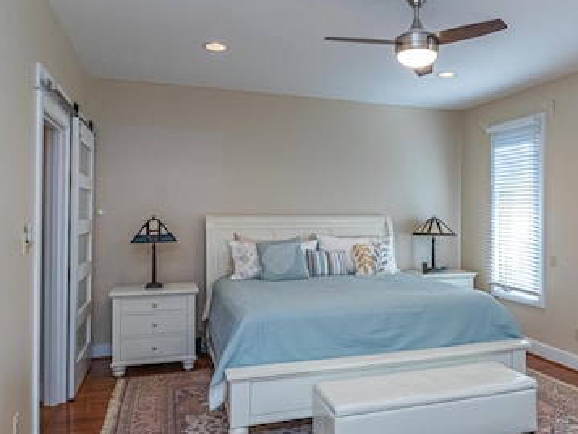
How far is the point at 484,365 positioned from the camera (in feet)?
10.1

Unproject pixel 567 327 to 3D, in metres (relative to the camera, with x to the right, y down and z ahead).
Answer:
(2.57, 1.02, 4.33)

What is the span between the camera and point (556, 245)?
176 inches

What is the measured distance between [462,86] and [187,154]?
289 centimetres

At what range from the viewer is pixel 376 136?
574 cm

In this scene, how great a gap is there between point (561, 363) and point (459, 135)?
2.92m

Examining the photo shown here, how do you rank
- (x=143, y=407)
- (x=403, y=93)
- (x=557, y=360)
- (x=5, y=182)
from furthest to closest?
1. (x=403, y=93)
2. (x=557, y=360)
3. (x=143, y=407)
4. (x=5, y=182)

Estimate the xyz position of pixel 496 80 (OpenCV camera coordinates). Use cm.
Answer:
(200, -132, 458)

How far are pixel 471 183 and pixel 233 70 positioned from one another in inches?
122

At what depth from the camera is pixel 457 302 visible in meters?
3.43

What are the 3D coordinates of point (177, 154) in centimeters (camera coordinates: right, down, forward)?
(-111, -64, 524)

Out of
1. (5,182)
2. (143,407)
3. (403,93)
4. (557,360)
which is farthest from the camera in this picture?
(403,93)

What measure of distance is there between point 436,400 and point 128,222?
3.56 m

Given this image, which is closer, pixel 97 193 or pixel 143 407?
pixel 143 407

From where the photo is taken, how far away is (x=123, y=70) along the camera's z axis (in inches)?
187

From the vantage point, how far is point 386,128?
5.78 meters

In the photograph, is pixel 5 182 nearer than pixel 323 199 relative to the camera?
Yes

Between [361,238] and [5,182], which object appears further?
[361,238]

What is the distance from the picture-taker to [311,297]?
11.9ft

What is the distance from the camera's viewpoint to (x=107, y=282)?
5.08 metres

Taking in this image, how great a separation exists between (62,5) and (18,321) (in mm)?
1966

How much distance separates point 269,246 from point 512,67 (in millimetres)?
2708

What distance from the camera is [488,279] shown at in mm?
5526
